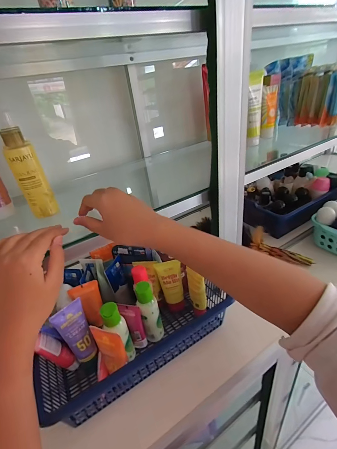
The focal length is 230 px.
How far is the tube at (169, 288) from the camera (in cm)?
46.7
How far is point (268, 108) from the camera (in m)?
0.576
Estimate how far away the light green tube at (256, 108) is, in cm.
55.0
